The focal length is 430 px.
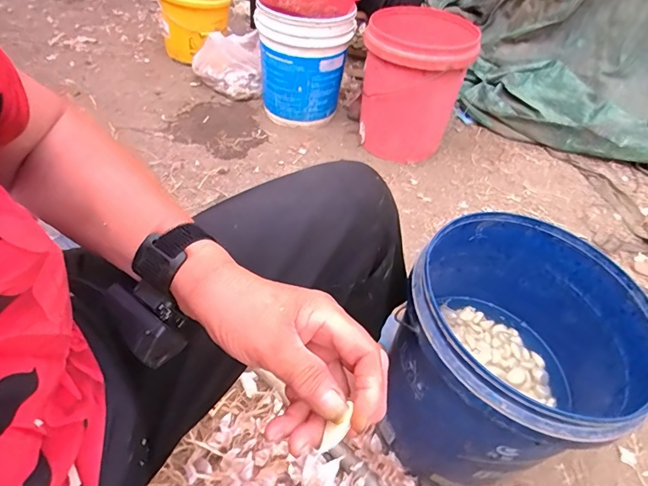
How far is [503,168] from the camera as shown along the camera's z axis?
1386 millimetres

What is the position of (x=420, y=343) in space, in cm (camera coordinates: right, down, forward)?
(11.7, 12.2, 52.2)

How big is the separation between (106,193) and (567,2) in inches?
71.22

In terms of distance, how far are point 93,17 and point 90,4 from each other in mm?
116

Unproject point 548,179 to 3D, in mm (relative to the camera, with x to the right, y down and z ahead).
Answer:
(716, -202, 1363)

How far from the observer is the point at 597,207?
4.100 ft

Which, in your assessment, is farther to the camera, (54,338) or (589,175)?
(589,175)

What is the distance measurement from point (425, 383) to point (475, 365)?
0.412ft

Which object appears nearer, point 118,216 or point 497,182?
point 118,216

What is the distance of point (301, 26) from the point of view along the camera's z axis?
3.797 feet

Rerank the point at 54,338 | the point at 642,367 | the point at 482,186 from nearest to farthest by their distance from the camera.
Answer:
the point at 54,338 → the point at 642,367 → the point at 482,186

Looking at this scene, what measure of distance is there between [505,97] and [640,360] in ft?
4.038

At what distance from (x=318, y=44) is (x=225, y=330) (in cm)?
113.4

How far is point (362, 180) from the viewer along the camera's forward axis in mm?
441

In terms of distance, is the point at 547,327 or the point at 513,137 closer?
the point at 547,327

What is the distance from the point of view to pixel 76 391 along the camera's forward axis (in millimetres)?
261

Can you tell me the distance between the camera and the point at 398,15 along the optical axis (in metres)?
1.215

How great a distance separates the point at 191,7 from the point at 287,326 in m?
1.581

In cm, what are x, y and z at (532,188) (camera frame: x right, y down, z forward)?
(63.3, -16.5, 129.8)

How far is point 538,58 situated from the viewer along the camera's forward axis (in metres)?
1.473

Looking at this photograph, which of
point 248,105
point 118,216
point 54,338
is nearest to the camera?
point 54,338

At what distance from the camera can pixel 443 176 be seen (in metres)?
1.315

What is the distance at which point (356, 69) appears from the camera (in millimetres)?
1796
